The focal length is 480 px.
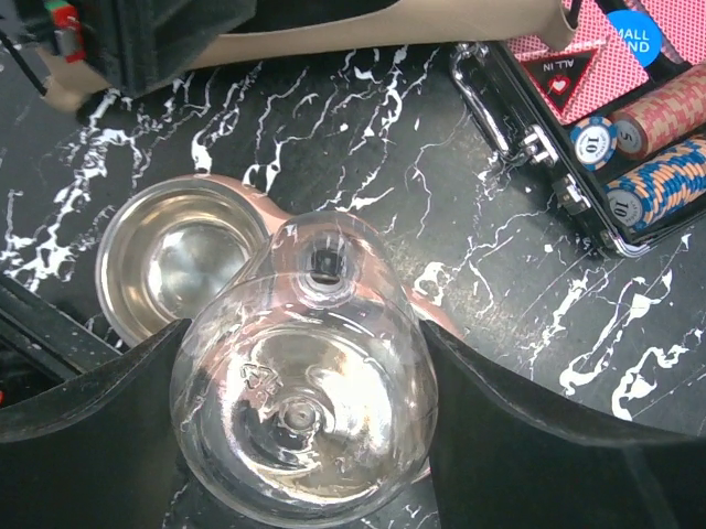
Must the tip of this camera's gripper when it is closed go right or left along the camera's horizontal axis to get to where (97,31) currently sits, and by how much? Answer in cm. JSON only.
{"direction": "left", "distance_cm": 7.0}

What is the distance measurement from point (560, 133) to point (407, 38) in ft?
0.42

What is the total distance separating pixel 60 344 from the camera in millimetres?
380

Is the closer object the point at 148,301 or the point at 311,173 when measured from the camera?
the point at 148,301

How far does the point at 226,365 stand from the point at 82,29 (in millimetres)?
133

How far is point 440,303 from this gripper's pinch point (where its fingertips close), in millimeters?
249

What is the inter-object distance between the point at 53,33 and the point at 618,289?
1.295 feet

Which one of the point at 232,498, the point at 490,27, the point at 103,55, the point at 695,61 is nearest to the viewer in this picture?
the point at 232,498

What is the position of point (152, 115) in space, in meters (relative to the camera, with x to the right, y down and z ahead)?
(-0.173, -0.129, 0.396)

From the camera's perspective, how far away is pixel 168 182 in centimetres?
34.1

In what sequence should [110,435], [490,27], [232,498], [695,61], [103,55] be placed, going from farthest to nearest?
1. [695,61]
2. [490,27]
3. [103,55]
4. [232,498]
5. [110,435]

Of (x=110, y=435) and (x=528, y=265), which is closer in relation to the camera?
(x=110, y=435)

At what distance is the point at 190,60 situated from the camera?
0.18m

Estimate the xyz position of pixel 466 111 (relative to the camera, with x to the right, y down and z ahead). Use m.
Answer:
(0.090, -0.124, 0.397)

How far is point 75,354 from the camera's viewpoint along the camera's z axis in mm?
380

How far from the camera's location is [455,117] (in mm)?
396

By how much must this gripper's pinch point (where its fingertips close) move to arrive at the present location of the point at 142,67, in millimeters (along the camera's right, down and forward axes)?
(-56, -88, 8)

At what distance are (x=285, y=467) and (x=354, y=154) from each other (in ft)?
1.03

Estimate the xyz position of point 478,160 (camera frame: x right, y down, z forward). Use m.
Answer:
(0.099, -0.083, 0.393)

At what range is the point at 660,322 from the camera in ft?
1.25

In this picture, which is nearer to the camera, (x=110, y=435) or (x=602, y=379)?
(x=110, y=435)

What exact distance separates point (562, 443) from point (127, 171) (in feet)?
1.33

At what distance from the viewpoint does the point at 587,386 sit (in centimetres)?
37.7

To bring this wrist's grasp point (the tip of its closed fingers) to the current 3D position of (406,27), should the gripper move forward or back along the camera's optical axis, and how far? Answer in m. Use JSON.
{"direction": "forward", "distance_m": 0.184}

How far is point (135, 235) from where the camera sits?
0.35 metres

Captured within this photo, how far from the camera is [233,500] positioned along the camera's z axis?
0.11 m

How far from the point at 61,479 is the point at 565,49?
1.368 ft
